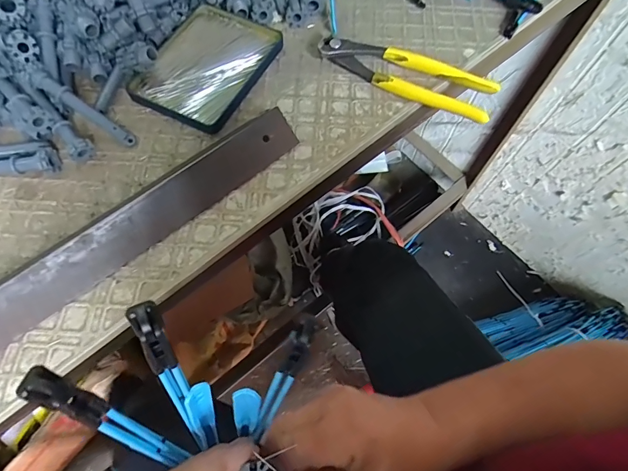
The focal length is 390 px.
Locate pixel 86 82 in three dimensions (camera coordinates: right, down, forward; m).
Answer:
(-0.214, -0.143, 0.367)

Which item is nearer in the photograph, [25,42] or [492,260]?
[25,42]

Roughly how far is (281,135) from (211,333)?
2.615ft

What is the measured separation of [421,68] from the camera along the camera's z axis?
36.6 cm

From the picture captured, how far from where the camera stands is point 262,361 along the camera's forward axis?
3.264 ft

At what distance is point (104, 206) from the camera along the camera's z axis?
31.4cm

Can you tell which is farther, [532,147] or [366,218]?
[366,218]

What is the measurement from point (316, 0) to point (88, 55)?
0.726 ft

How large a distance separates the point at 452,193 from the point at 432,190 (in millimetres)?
67

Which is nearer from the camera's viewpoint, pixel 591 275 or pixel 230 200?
pixel 230 200

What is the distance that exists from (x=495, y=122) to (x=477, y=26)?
0.600m

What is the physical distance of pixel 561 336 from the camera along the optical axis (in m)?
0.900

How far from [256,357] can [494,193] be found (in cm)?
78.0

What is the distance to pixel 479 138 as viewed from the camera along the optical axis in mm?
1011

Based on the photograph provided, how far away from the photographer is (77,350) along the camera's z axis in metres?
0.266

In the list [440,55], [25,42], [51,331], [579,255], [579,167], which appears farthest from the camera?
[579,255]

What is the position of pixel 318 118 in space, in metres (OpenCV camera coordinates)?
(0.004, -0.105, 0.349)

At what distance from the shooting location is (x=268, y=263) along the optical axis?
101.2 centimetres

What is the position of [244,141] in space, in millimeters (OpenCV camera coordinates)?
(-55, -74, 309)

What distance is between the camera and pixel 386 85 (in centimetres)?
35.3

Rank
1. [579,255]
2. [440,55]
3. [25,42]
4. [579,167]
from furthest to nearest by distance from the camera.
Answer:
1. [579,255]
2. [579,167]
3. [440,55]
4. [25,42]

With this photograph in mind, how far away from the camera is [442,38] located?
1.288ft

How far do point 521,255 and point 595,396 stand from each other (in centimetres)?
97.4
